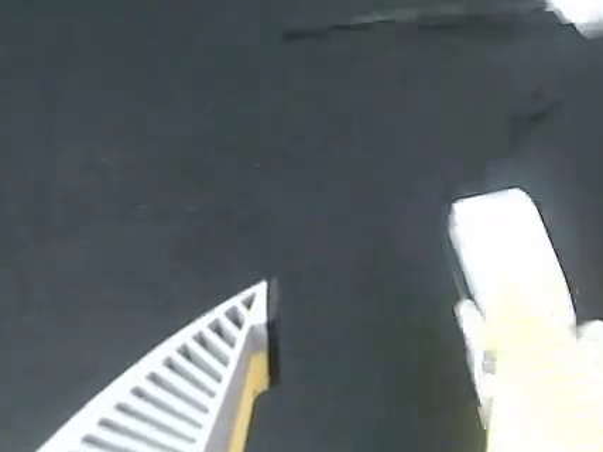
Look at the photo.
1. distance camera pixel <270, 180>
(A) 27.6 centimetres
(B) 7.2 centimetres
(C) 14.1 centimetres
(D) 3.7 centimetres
A
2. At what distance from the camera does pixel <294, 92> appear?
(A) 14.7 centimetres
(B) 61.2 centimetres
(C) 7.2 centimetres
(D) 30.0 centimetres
D
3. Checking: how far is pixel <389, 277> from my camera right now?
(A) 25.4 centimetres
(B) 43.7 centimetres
A
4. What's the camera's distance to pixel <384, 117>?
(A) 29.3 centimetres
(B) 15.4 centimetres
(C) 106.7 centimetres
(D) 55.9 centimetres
A
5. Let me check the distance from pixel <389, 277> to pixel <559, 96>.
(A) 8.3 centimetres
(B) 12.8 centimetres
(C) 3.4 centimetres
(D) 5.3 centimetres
B
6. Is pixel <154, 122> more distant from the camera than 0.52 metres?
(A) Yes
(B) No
B
